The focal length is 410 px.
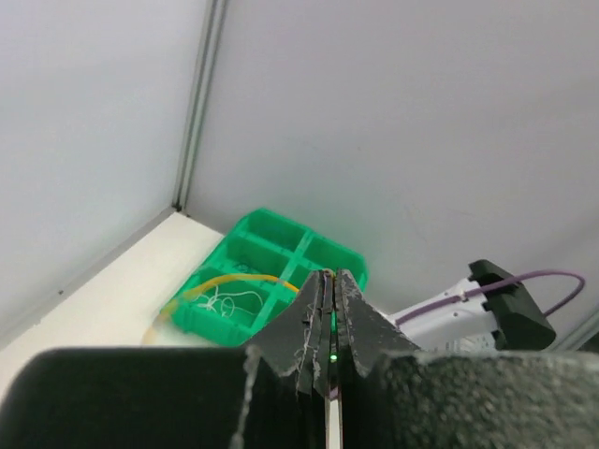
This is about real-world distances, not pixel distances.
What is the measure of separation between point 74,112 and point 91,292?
1.090ft

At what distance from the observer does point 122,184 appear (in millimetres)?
818

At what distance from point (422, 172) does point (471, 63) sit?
230 mm

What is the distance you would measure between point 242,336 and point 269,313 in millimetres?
66

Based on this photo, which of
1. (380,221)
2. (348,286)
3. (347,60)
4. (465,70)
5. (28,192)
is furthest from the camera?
(380,221)

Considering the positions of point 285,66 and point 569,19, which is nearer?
point 569,19

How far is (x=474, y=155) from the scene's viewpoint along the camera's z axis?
77.3cm

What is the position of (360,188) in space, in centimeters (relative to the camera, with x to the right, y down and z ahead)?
(13.9, -8.0, 90.3)

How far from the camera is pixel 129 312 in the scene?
76.5cm

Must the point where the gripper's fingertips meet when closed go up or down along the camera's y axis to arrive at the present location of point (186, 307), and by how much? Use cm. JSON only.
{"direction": "down", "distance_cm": 12.5}

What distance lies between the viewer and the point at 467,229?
2.811 ft

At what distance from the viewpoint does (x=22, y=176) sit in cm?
58.1

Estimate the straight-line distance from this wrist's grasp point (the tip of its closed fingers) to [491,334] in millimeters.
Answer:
399

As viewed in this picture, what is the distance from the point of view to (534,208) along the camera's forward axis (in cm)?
78.3

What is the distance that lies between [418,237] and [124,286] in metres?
0.623

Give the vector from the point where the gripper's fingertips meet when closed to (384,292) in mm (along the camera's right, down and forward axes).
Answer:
(204, 153, 872)

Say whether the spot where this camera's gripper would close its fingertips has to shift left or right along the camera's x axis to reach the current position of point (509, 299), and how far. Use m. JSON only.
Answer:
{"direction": "right", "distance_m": 0.221}

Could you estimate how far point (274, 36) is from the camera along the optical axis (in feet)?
2.615

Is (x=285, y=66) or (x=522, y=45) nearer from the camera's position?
(x=522, y=45)

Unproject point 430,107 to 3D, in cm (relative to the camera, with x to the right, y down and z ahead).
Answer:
(25.2, -22.5, 75.7)

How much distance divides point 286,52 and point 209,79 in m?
0.191

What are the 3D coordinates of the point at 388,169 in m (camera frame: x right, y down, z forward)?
(0.192, -0.117, 0.855)

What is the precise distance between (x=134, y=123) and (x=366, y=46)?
446 mm

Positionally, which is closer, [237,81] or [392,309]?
[237,81]

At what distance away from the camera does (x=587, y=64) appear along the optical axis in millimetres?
629

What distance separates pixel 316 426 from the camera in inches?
2.44

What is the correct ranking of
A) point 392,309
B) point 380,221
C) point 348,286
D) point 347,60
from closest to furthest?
point 348,286, point 347,60, point 380,221, point 392,309
